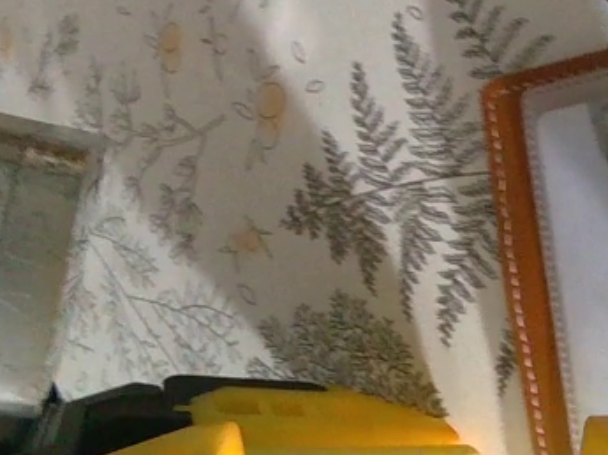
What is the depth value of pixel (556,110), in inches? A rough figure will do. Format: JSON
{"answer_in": 5}

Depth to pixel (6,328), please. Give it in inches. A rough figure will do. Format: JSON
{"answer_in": 4}

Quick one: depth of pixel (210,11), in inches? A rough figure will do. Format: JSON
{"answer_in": 9}

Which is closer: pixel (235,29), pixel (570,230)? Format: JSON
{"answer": "pixel (570,230)"}

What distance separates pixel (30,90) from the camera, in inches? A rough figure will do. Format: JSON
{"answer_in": 13}

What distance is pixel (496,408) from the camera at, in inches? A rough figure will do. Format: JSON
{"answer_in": 6}

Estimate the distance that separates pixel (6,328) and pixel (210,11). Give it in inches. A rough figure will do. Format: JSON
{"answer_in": 6}

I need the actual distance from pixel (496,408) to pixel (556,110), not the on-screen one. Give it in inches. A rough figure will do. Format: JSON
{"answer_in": 3}

